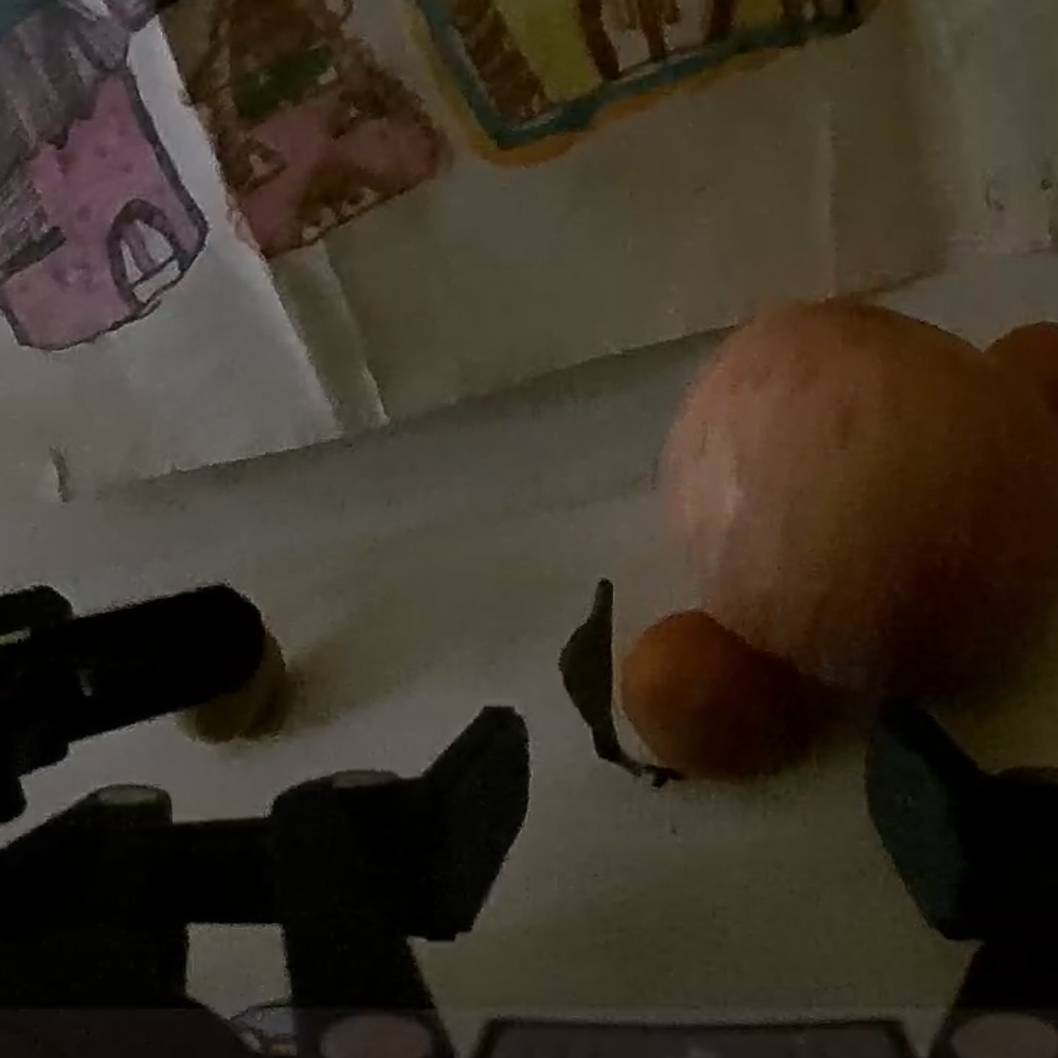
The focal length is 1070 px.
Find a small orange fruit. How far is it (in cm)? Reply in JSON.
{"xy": [702, 693], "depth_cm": 16.5}
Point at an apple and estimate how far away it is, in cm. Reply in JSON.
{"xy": [865, 490], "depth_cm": 14.4}
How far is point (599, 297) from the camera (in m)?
0.22
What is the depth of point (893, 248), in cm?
21.3
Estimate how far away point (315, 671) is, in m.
0.23
